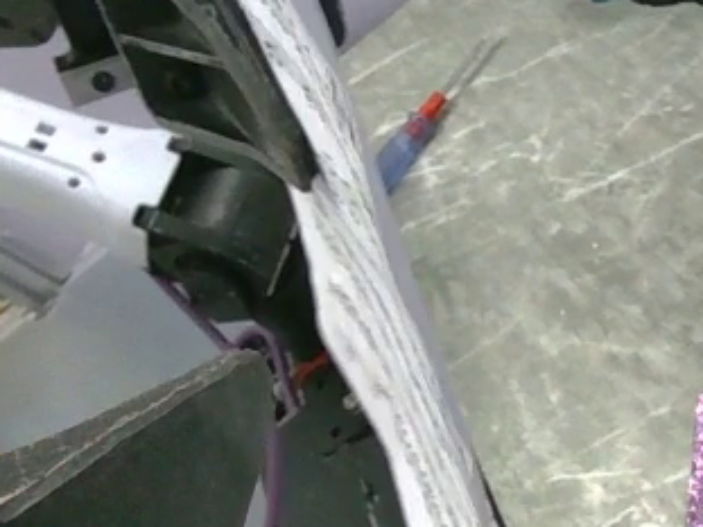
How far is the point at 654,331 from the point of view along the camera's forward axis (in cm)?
49.3

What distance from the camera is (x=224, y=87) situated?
263 millimetres

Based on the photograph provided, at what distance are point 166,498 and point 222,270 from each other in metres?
0.434

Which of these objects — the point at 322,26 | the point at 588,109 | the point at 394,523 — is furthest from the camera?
the point at 588,109

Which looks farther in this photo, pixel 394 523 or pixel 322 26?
pixel 394 523

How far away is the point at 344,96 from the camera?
0.714ft

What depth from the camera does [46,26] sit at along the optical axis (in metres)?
0.394

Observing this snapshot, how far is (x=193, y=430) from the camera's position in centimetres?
13.0

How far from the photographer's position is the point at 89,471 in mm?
106

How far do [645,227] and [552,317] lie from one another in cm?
7.3

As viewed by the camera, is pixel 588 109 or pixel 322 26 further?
pixel 588 109

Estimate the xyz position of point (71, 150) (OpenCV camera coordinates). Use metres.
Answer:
(-0.141, -0.059, 0.558)

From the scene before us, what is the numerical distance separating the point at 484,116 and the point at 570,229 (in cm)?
14.0

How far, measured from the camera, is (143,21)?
0.879 ft

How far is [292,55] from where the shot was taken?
0.219 m

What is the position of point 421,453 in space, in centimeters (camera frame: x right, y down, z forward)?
(1.7, 4.5, 23.7)

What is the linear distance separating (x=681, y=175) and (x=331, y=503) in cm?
27.3

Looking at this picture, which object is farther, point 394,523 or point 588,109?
point 588,109

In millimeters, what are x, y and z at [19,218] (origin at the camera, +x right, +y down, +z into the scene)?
(-265, -38, 896)

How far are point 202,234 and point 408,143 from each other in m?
0.210

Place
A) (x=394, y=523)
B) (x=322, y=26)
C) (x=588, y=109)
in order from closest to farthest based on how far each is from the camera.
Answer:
1. (x=322, y=26)
2. (x=394, y=523)
3. (x=588, y=109)

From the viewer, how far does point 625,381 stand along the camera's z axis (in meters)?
0.490

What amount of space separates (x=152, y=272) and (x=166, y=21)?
12.67 inches
